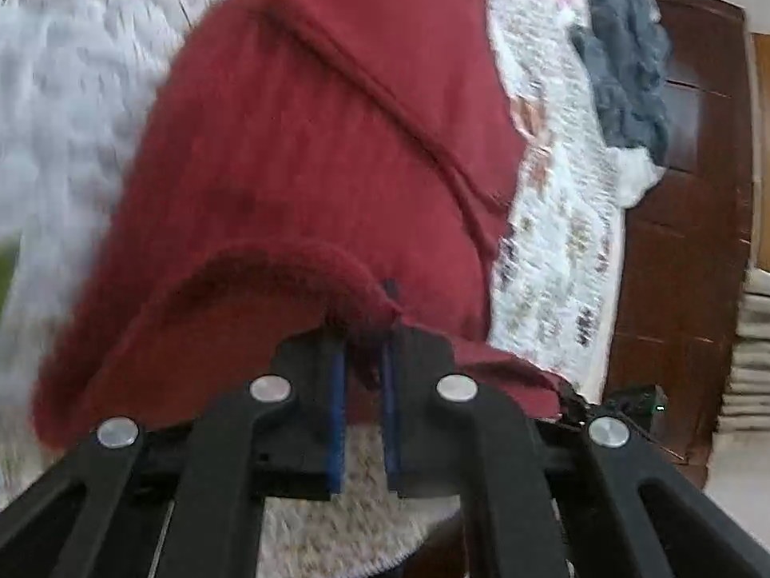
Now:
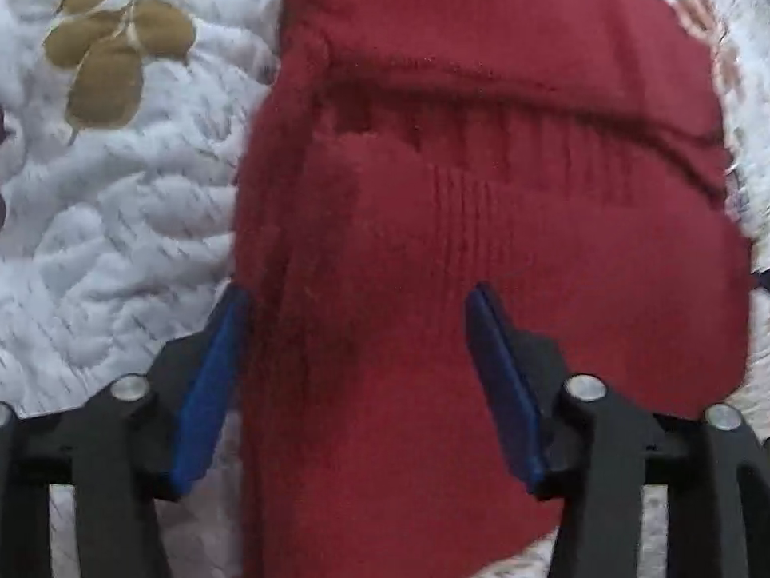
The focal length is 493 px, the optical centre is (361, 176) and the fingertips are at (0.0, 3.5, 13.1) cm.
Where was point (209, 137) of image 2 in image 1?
[187, 0]
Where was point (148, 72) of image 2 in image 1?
out of view
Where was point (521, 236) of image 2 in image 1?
[331, 177]
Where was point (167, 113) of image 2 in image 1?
out of view
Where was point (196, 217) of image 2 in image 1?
[159, 43]
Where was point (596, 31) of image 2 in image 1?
[440, 79]
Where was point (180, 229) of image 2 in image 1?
[148, 43]
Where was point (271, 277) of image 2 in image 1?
[185, 103]
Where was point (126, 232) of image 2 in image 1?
[120, 25]
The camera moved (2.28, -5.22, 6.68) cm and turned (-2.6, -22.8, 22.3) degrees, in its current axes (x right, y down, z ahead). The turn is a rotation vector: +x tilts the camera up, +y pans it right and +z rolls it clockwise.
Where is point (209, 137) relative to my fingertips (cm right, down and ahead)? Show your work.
In image 1: (187, 0)
Lens distortion: too large to triangulate
Depth by eye ~ 13.3 cm
Right of the camera ~ -4.3 cm
Down from the camera ~ -1.1 cm
From the fingertips = (right, down, depth) - fingertips = (-4.3, -1.1, 13.3) - (0.0, 3.5, 13.1) = (-4.3, -4.6, 0.2) cm
Between the fingers? no
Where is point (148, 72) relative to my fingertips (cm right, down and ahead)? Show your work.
In image 1: out of view, so can't triangulate
Depth by eye ~ 12.6 cm
Right of the camera ~ -5.9 cm
Down from the camera ~ -2.9 cm
From the fingertips = (right, down, depth) - fingertips = (-5.9, -2.9, 12.6) - (0.0, 3.5, 13.1) = (-5.9, -6.4, -0.5) cm
Between the fingers? no
